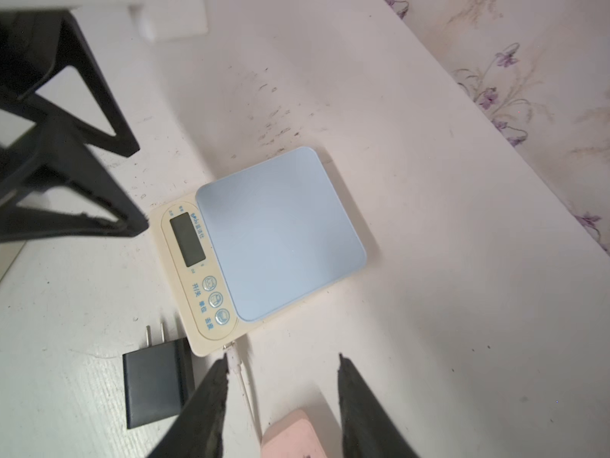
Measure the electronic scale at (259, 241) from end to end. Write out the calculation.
Actual size ~ 17.1 cm
Endpoints: (171, 286), (340, 202)
Size in the image = sqrt((340 - 171)**2 + (286 - 202)**2) = 189 px
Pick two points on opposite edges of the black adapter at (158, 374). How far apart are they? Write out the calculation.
Actual size ~ 5.1 cm
Endpoints: (124, 377), (192, 373)
Size in the image = sqrt((192 - 124)**2 + (377 - 373)**2) = 68 px
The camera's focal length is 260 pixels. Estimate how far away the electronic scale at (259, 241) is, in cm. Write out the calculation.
Distance from the camera = focal length * actual size / size in the image = 260 * 17.1 / 189 = 23.5 cm
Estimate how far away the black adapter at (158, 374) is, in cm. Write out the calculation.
Distance from the camera = focal length * actual size / size in the image = 260 * 5.1 / 68 = 19.5 cm
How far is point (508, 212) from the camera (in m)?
0.292
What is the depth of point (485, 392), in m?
0.239
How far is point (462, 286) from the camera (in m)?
0.265
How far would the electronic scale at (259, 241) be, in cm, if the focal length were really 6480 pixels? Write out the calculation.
Distance from the camera = focal length * actual size / size in the image = 6480 * 17.1 / 189 = 586.3 cm
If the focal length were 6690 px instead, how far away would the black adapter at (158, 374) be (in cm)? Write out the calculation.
Distance from the camera = focal length * actual size / size in the image = 6690 * 5.1 / 68 = 501.8 cm
